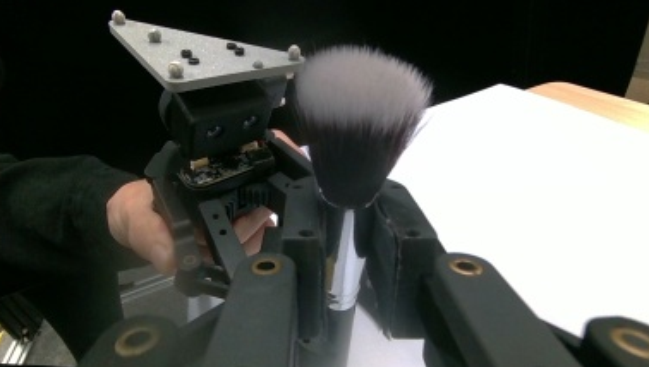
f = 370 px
(1) Does the photo show a brush? Reply YES or NO.
Solution: YES
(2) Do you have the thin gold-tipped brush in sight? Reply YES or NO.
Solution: NO
(3) depth of point [339, 144]
Roughly is fine.
Solution: About 8 cm from the camera.
